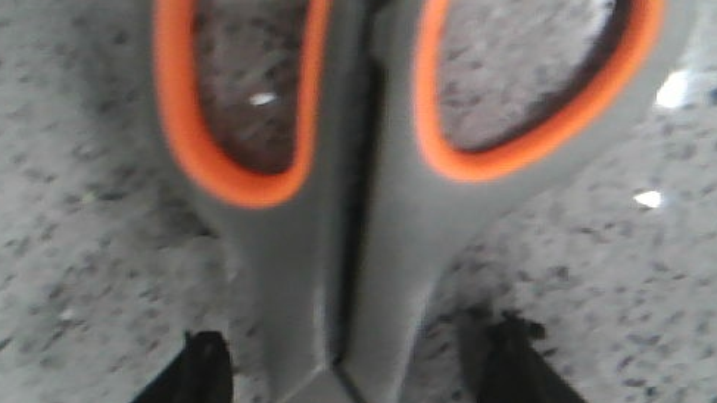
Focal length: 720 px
If the orange-lined handle at (473, 166) were spun around to face directly away from the scissors at (343, 277), which side of the picture would it be facing, right or left? right
If the photo is revealed on screen with an upward wipe, which of the scissors at (343, 277) or the orange-lined handle at (473, 166) shows up first? the scissors
As the camera sees it, on which side, left or right, is the scissors at (343, 277) free to be touched without a sideways swipe also catching the orange-lined handle at (473, 166)? left
In a y-up frame laid over the photo, is the y component of the offset vector from the scissors at (343, 277) toward the orange-lined handle at (473, 166) positive or negative? positive
